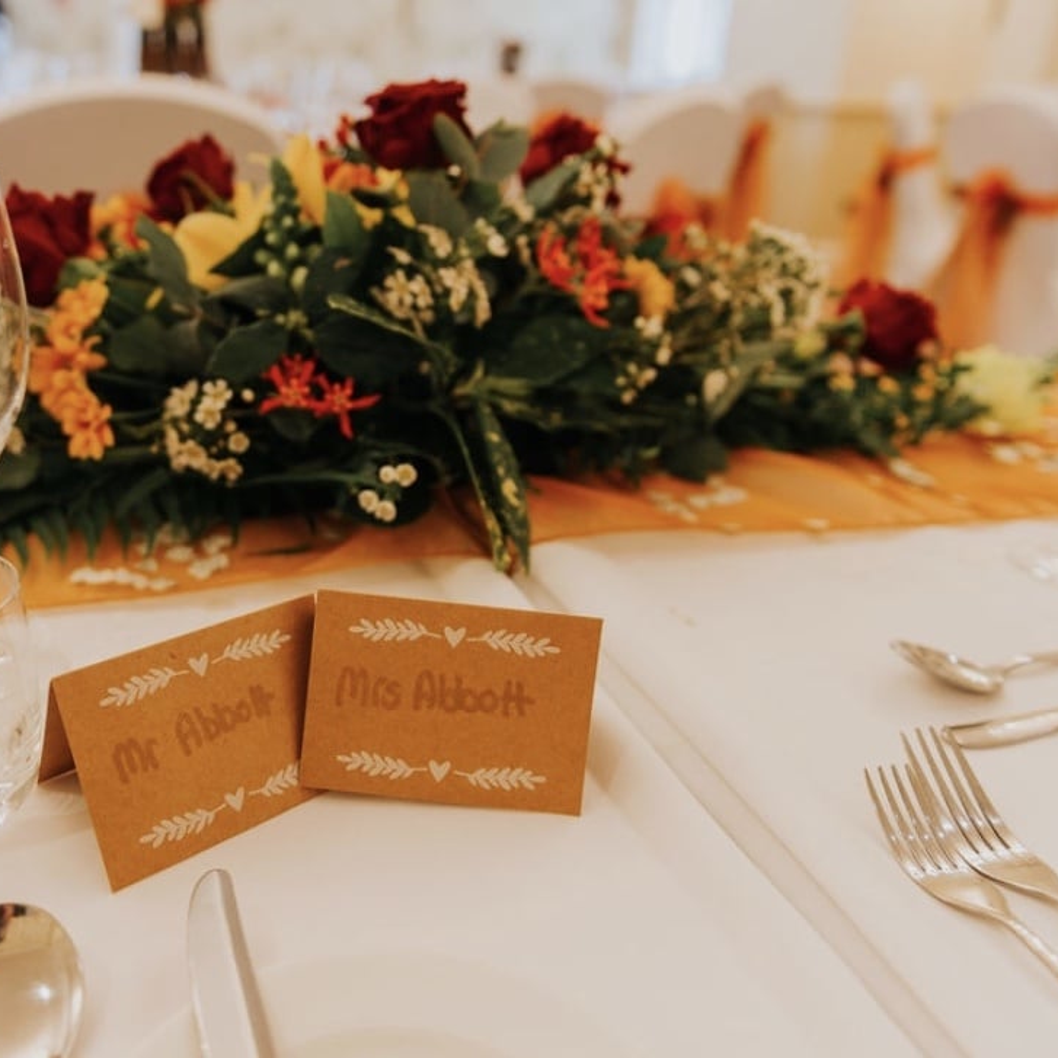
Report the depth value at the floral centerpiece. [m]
Approximately 0.580 meters.
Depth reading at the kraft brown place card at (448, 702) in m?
The kraft brown place card at (448, 702) sits about 0.439 meters away.
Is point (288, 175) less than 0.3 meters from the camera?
Nope.
